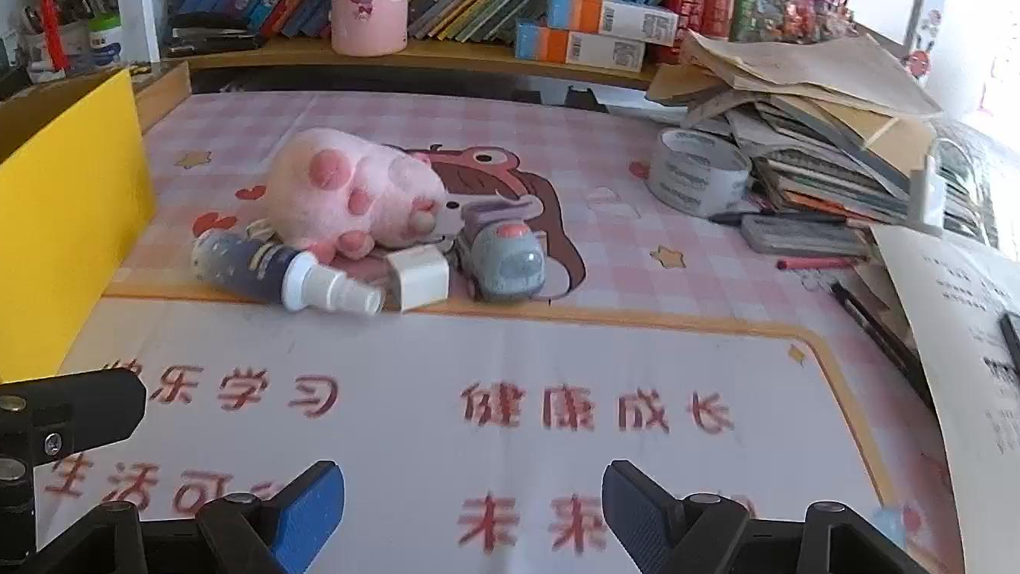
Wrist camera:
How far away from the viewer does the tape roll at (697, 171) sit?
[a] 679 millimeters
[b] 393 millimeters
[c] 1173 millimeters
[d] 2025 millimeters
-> [b] 393 millimeters
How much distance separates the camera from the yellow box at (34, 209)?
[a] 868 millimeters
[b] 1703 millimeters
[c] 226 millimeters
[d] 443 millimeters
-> [c] 226 millimeters
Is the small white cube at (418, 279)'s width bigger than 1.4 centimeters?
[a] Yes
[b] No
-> [a] Yes
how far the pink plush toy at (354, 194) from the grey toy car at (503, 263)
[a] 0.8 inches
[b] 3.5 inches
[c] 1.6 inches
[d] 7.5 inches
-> [b] 3.5 inches
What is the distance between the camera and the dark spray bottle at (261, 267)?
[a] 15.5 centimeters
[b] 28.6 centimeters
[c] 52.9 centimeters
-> [b] 28.6 centimeters
